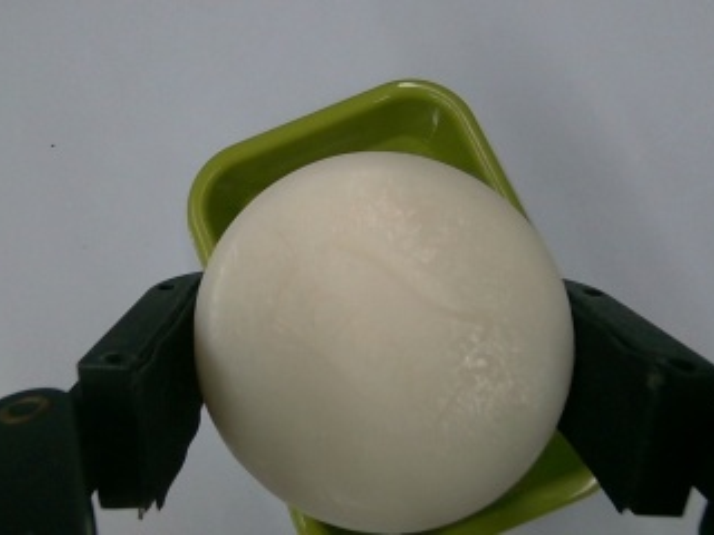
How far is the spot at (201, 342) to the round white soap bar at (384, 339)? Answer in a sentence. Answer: I'd say 2.9cm.
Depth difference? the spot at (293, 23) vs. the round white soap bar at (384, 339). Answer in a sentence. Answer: That's about 12.9cm.
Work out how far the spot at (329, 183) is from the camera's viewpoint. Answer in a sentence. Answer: The camera is 7.6cm from the spot at (329, 183).
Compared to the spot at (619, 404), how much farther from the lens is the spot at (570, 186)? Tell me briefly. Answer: 10.9cm farther.
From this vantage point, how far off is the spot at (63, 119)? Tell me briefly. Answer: Roughly 18.9cm from the viewpoint.
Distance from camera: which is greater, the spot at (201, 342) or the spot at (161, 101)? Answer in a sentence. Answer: The spot at (161, 101) is more distant.
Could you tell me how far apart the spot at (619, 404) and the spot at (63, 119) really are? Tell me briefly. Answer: Best guess: 21.2cm.
